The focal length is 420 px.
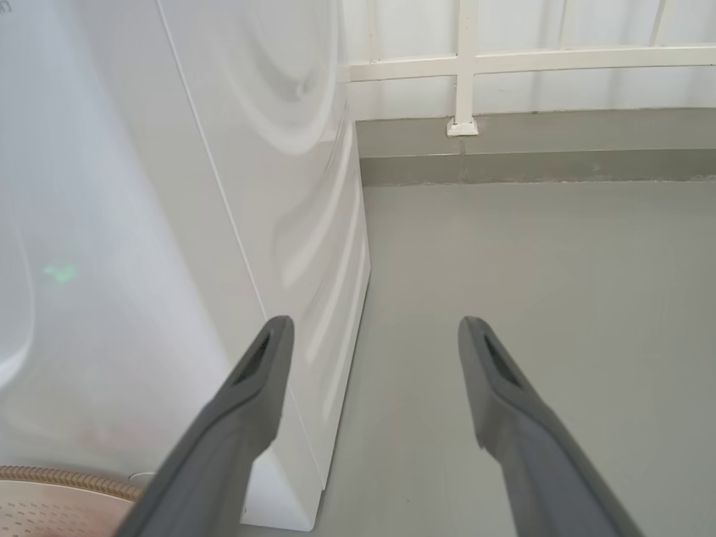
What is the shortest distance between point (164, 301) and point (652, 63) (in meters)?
1.163

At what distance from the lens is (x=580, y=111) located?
1.133 metres

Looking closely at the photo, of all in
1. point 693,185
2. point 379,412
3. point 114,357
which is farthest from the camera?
point 693,185

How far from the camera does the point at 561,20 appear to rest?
98.4 centimetres

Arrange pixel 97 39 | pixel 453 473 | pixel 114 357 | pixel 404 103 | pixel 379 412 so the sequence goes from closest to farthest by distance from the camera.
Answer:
pixel 97 39 < pixel 114 357 < pixel 453 473 < pixel 379 412 < pixel 404 103

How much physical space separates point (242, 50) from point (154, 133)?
0.107m

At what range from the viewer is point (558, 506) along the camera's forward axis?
5.8 centimetres

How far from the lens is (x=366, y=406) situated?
1.809 feet

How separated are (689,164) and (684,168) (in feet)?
0.037

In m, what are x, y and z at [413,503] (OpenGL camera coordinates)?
(0.060, -0.262, -0.444)

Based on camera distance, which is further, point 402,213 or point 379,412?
point 402,213

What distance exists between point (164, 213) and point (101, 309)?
0.269ft

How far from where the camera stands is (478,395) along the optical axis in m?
0.087

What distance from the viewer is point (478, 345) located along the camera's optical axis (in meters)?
0.093

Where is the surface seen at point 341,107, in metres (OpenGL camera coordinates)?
(-0.022, 0.197, -0.522)

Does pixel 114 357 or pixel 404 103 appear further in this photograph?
pixel 404 103

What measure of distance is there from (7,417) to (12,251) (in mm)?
188

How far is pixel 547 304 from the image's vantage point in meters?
0.675

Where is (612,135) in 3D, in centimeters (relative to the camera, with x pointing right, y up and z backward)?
(60.1, 31.4, -99.2)

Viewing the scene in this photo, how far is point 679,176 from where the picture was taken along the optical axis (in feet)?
3.067

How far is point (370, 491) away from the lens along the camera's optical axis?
45.9 centimetres

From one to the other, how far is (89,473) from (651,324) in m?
0.746

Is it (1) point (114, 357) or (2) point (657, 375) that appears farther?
(2) point (657, 375)
